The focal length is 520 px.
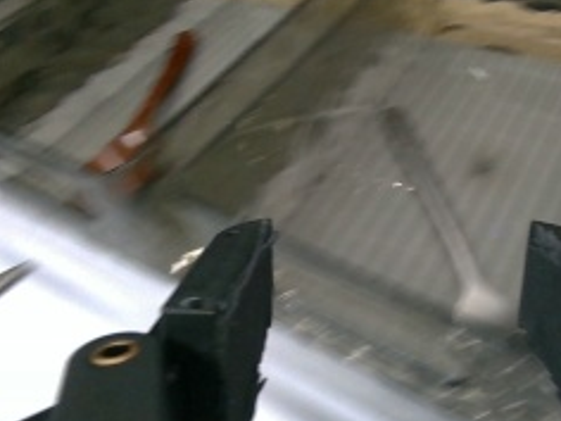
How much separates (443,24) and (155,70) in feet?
0.674

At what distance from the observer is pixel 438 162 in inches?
10.76

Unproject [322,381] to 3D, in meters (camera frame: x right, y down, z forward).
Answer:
(0.017, 0.069, 0.207)

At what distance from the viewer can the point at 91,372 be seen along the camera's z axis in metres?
0.065

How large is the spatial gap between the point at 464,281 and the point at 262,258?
163 mm

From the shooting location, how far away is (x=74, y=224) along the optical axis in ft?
0.910

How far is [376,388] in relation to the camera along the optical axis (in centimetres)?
20.0

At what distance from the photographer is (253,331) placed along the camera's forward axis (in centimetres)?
8.2

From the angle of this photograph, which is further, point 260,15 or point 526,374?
point 260,15

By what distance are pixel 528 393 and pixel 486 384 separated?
14 mm

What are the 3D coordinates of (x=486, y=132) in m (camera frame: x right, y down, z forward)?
(0.117, -0.045, 0.281)

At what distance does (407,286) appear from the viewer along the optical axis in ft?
0.754

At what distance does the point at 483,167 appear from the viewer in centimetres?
26.5

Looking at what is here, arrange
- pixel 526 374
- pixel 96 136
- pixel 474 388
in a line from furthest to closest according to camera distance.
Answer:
pixel 96 136
pixel 474 388
pixel 526 374

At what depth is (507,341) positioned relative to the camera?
4.62 inches

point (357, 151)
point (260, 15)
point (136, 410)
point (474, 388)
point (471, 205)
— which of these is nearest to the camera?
point (136, 410)

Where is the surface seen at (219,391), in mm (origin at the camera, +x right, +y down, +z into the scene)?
(-8, 24, 70)

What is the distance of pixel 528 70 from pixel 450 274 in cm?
16.3

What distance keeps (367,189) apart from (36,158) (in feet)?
0.501

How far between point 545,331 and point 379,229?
0.550 ft

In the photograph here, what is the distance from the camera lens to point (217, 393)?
2.78 inches

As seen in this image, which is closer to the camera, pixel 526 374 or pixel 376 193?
pixel 526 374

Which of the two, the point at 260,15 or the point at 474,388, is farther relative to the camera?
the point at 260,15
